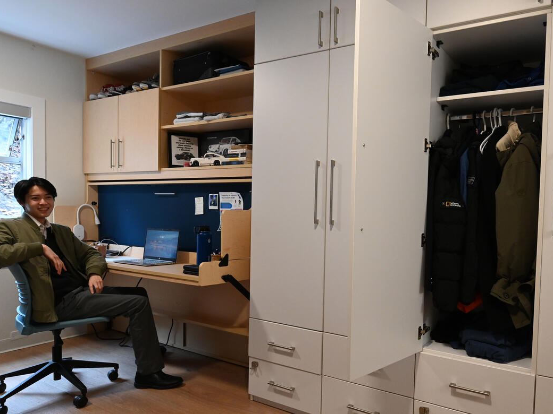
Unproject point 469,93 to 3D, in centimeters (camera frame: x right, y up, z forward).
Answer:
(98, 58, 221)

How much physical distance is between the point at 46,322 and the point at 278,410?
1505 millimetres

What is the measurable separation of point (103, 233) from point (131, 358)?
136 centimetres

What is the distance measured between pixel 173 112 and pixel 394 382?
2.69 meters

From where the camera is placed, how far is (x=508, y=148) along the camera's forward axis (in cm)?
211

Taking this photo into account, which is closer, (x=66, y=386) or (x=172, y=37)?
(x=66, y=386)

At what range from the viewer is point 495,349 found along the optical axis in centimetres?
198

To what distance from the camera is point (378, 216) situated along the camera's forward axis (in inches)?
70.9

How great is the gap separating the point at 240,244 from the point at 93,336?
2132 mm

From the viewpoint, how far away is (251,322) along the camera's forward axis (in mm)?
2751

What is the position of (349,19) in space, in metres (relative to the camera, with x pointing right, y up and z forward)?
(0.39, 1.00, 2.34)

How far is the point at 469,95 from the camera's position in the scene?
2.12m

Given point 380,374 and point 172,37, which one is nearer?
point 380,374

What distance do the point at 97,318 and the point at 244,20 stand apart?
2.26 m

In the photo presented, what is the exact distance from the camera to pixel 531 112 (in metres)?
2.11

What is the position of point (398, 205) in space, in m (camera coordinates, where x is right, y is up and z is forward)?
(0.54, 0.01, 1.92)

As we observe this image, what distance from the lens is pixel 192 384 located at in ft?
9.97

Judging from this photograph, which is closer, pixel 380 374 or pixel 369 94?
pixel 369 94

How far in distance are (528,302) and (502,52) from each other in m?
1.34

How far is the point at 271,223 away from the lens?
2.64 meters

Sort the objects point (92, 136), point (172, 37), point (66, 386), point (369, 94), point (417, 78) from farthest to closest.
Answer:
point (92, 136) → point (172, 37) → point (66, 386) → point (417, 78) → point (369, 94)

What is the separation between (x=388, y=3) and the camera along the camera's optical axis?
1826 mm

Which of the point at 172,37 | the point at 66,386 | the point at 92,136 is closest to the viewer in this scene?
the point at 66,386
